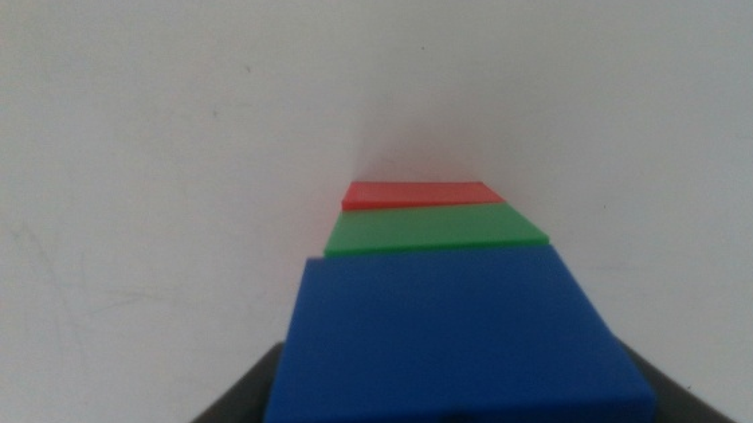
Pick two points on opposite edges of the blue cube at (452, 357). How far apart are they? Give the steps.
Physical size ≈ 5.8 cm
Edge pixels: (282, 357), (627, 357)
Size in the image = 627 − 282 = 345 px
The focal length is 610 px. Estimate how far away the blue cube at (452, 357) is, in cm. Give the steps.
Distance = focal length × physical size / size in the image = 610 × 5.8 / 345 = 10.3 cm
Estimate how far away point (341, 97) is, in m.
0.221
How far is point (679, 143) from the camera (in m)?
0.235
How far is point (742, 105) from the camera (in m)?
0.234
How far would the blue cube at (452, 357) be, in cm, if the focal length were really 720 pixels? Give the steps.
Distance = focal length × physical size / size in the image = 720 × 5.8 / 345 = 12.1 cm
